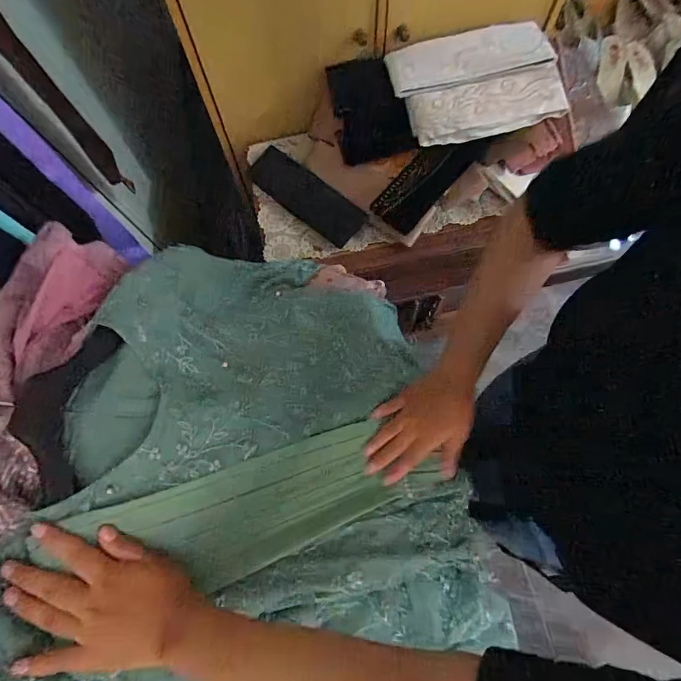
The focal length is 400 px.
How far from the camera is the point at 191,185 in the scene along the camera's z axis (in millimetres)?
1137

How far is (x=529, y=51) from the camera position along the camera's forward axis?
72.9cm

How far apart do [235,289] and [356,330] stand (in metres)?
0.176

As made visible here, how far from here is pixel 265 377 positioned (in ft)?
1.471

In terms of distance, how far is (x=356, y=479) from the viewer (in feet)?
1.524

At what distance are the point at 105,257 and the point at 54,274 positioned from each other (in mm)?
55

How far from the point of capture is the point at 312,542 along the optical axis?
1.371 feet

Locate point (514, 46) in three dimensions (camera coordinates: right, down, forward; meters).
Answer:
(0.319, -0.538, 0.725)

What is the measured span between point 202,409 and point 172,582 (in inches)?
6.15

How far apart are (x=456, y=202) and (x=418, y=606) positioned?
0.672m

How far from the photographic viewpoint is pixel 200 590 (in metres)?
0.369

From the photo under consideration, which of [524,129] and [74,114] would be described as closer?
[74,114]

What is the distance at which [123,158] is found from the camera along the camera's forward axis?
3.358 ft

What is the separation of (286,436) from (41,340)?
275 millimetres

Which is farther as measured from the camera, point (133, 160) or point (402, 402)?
point (133, 160)

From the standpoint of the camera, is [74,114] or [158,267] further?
[74,114]

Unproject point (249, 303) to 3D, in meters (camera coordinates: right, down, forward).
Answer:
(-0.122, -0.049, 0.532)

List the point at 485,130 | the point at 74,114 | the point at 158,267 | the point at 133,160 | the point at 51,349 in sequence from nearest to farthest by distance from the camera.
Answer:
the point at 51,349 < the point at 158,267 < the point at 74,114 < the point at 485,130 < the point at 133,160

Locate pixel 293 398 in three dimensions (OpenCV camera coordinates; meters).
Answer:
(-0.053, 0.066, 0.448)

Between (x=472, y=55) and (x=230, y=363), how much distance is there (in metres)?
0.697

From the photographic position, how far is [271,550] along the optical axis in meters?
0.405

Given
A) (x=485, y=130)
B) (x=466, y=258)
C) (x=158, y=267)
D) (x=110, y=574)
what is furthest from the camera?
(x=466, y=258)

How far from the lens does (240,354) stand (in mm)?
462
